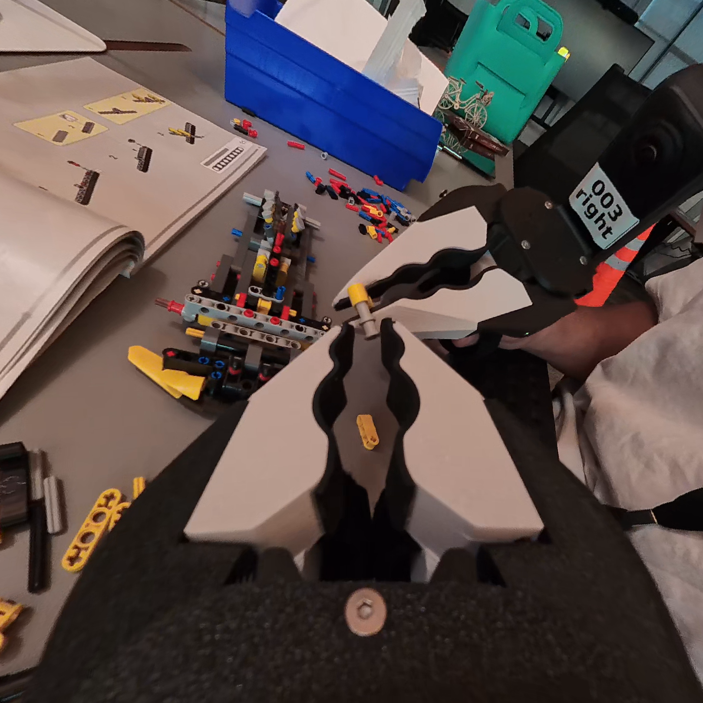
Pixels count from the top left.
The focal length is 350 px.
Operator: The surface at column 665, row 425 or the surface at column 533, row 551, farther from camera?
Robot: the surface at column 665, row 425
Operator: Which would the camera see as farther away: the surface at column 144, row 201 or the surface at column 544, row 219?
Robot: the surface at column 144, row 201
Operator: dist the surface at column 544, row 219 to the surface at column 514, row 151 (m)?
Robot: about 3.259 metres
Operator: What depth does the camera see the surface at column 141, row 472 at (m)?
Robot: about 0.169 metres
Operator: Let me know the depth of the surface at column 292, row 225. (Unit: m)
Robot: about 0.294 metres
